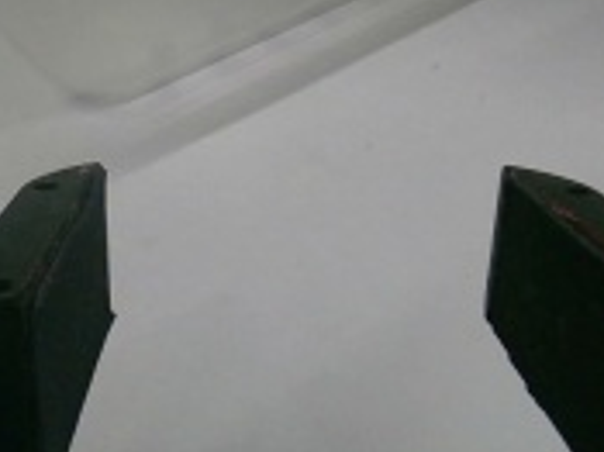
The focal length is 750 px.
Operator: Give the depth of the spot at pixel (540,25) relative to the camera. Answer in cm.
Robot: Its depth is about 31.2 cm.
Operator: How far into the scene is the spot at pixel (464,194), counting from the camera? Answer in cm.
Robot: It's 24.3 cm away.
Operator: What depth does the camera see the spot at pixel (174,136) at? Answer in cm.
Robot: 25.0 cm from the camera.
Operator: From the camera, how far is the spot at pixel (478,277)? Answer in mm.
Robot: 221 mm, roughly.
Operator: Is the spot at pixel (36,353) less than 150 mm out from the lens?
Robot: Yes.
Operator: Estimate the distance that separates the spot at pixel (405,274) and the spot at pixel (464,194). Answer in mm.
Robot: Around 39 mm, point to point.
